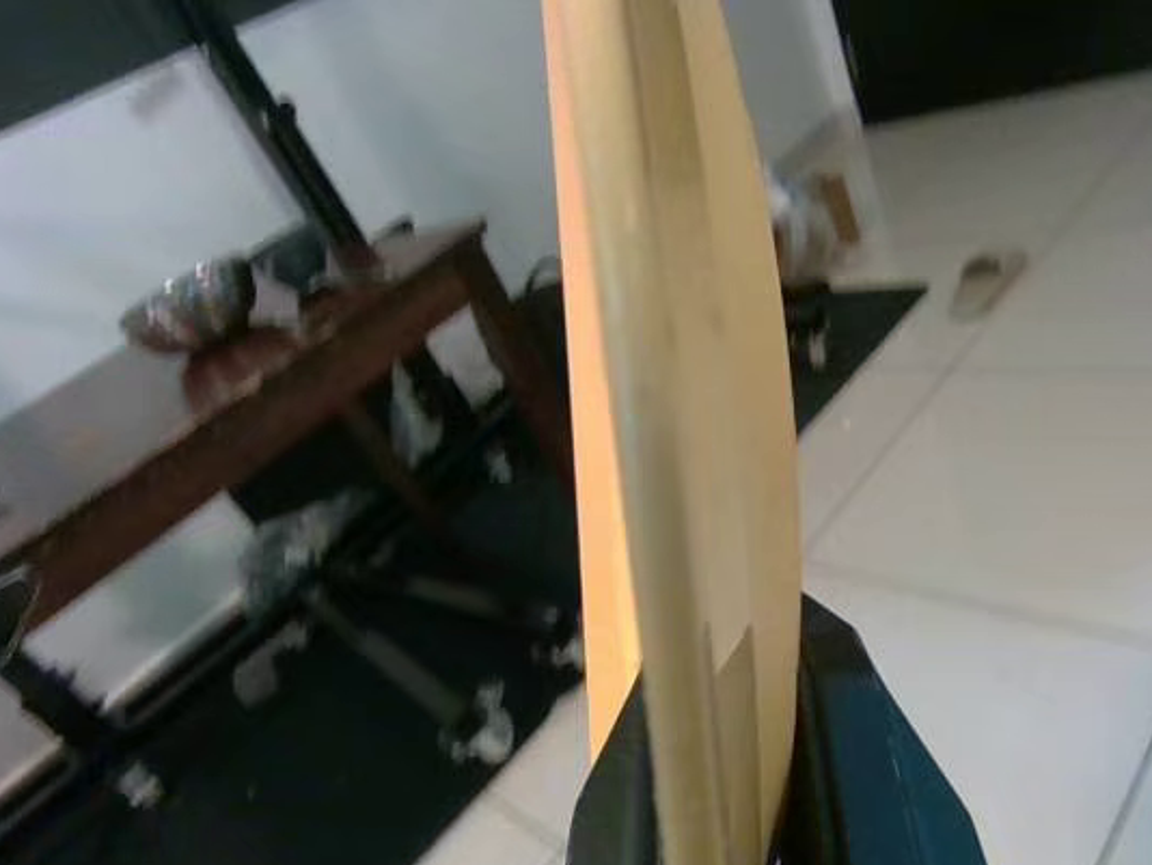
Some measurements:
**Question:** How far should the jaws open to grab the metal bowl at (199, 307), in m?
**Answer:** 0.084 metres

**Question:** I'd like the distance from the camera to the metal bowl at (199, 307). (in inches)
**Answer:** 36.5 inches

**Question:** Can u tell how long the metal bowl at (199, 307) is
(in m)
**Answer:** 0.143 metres

